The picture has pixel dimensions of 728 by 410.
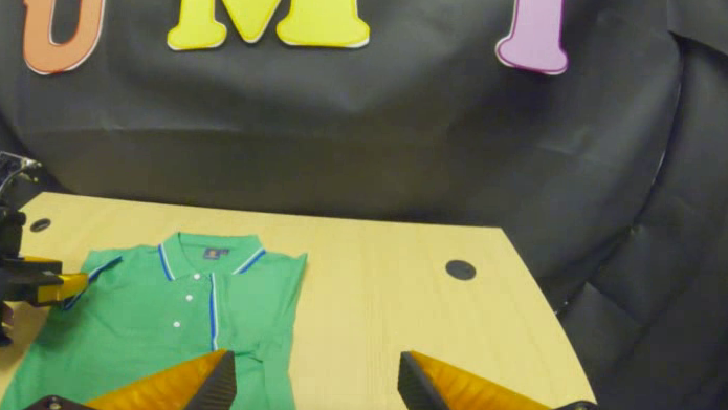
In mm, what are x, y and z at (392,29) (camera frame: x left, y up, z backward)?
(-54, 312, -463)

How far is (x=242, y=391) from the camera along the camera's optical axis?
29.2 cm

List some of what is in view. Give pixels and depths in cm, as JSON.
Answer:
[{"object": "table", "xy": [379, 317], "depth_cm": 42.7}]

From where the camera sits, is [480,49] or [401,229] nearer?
[480,49]

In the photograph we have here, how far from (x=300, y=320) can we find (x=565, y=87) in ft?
2.027

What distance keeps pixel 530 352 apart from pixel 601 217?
466 millimetres

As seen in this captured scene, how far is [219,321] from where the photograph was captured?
1.222 ft

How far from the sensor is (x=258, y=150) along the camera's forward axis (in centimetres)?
56.4

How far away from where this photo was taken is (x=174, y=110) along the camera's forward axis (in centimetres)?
51.2

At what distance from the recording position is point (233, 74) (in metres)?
0.490

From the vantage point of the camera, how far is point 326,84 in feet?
1.664

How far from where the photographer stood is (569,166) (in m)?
0.578

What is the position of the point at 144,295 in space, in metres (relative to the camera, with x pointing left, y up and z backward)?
(0.310, -0.148, -0.387)

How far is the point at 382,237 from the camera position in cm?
60.4

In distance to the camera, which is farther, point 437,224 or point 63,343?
point 437,224

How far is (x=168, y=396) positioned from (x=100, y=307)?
0.402 meters

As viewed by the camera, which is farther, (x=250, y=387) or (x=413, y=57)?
(x=413, y=57)

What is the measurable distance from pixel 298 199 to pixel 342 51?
0.316 meters
